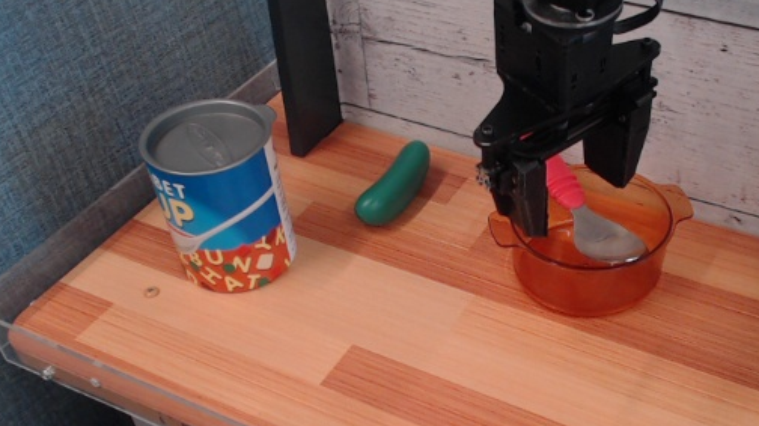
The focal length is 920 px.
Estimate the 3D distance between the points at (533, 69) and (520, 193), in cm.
5.2
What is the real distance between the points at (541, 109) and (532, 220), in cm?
5.2
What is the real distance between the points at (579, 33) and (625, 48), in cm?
5.9
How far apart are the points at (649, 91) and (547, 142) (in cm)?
5.6
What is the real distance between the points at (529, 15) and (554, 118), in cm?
4.5
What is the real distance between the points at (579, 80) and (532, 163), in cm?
3.9
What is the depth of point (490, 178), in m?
0.393
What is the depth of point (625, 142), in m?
0.431
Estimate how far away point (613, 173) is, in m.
0.452
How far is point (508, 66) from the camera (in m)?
0.403
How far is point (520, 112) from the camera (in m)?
0.390
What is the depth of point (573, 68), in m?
0.374
